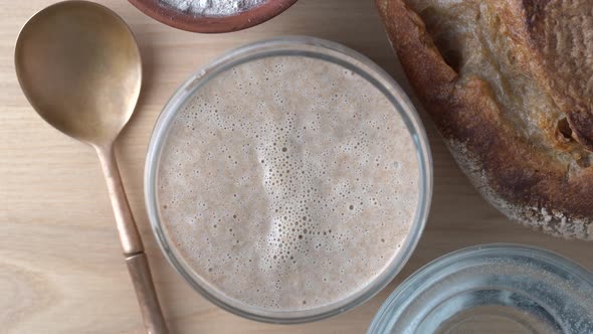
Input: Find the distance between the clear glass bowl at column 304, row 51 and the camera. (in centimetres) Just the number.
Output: 44.5
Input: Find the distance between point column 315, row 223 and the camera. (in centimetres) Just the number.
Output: 45.2
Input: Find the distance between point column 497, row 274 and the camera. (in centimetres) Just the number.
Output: 45.9
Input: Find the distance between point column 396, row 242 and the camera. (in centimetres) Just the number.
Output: 45.5
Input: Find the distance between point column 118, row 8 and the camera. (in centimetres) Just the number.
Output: 47.7
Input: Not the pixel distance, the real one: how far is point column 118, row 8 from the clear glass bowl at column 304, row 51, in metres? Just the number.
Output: 0.093
